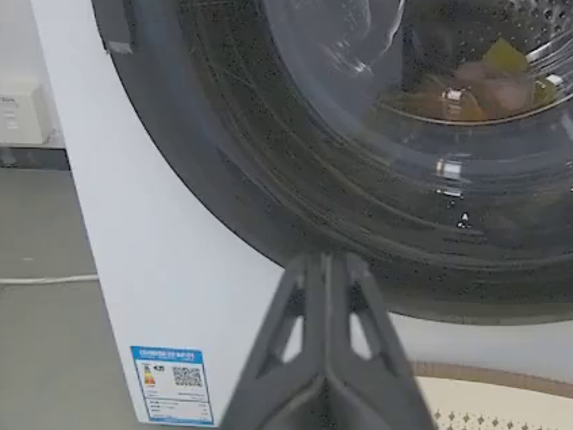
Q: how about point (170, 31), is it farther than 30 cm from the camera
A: yes
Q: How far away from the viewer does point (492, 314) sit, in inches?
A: 18.9 in
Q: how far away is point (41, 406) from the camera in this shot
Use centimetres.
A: 76.2 cm
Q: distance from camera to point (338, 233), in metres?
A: 0.469 m
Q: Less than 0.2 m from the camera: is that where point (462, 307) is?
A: no
